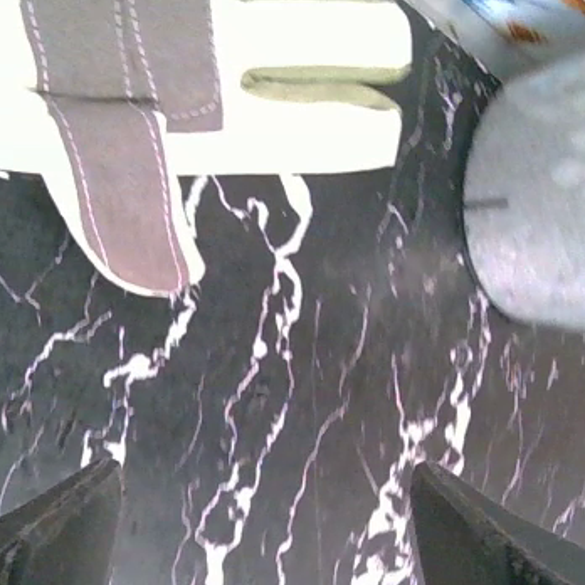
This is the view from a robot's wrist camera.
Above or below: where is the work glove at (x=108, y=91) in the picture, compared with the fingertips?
above
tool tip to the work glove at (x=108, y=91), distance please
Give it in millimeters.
159 mm
